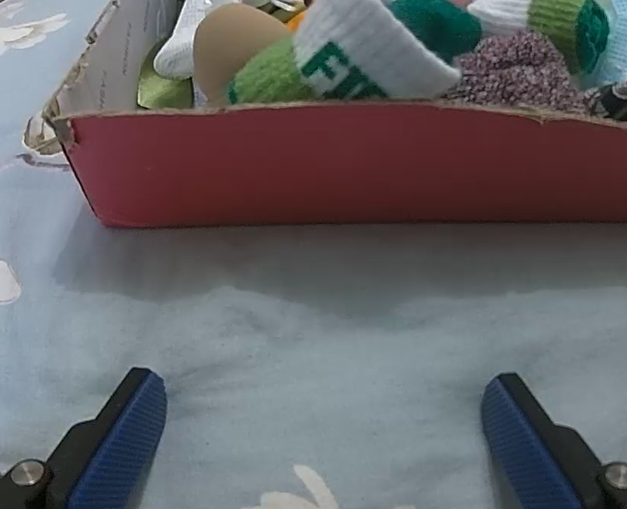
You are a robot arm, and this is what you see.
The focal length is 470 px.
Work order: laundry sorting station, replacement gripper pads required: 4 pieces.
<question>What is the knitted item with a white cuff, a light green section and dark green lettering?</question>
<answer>A sock</answer>
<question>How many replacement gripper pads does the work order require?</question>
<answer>4 pieces</answer>
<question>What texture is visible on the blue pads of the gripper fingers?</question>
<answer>Fine ridges</answer>
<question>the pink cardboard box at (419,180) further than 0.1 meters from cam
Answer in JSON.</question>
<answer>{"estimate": true}</answer>
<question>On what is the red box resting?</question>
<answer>The red box is resting on a light blue cloth with white floral motifs.</answer>
